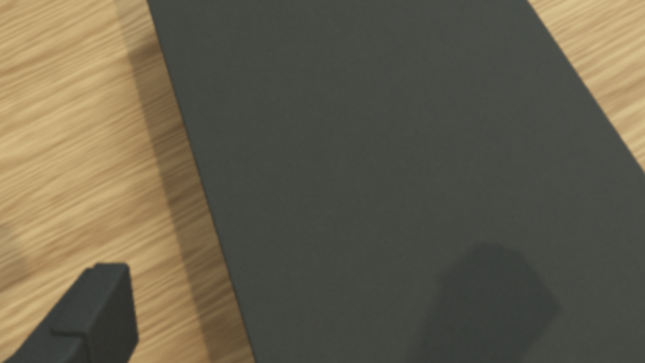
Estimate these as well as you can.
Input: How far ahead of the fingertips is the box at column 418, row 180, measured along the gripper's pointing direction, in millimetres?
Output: 61 millimetres
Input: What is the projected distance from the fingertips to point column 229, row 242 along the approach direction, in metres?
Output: 0.057 metres
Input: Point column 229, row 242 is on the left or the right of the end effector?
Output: left
